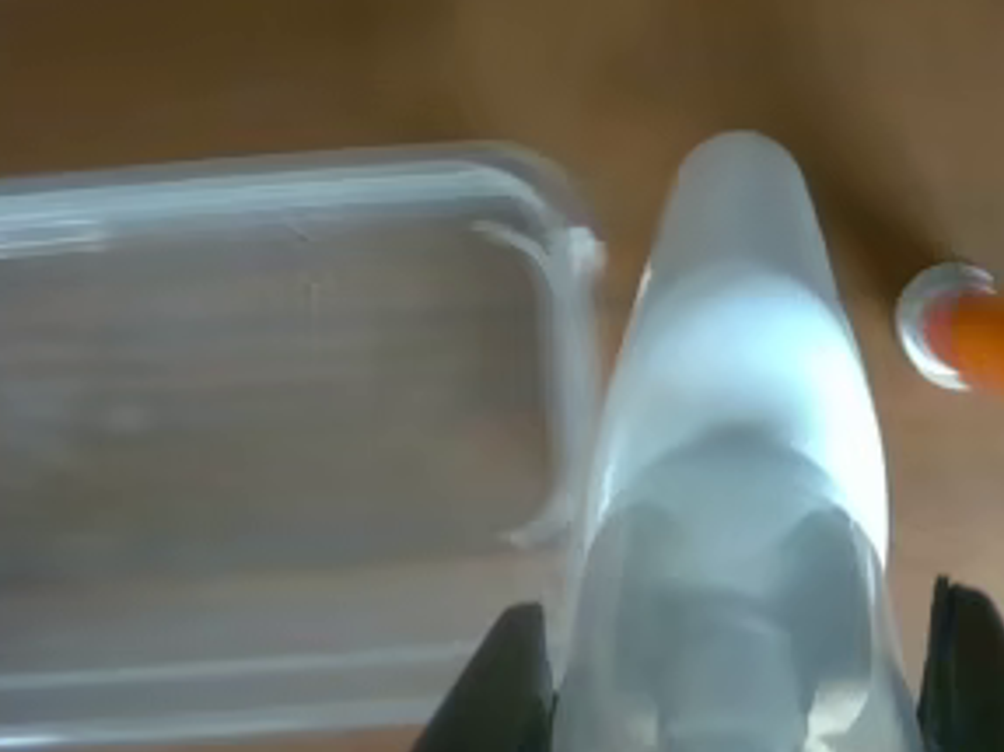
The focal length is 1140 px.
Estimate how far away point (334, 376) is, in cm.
36.8
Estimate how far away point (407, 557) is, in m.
0.369
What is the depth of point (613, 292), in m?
0.366
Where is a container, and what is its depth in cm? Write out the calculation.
Position in the image: (68, 459)
Edges: (54, 179), (95, 740)
Span in pixels = sqrt((95 - 54)^2 + (740 - 179)^2) = 562 px
Physical span: about 18.6 cm
Distance = focal length * physical span / span in pixels = 1140 * 18.6 / 562 = 37.7 cm
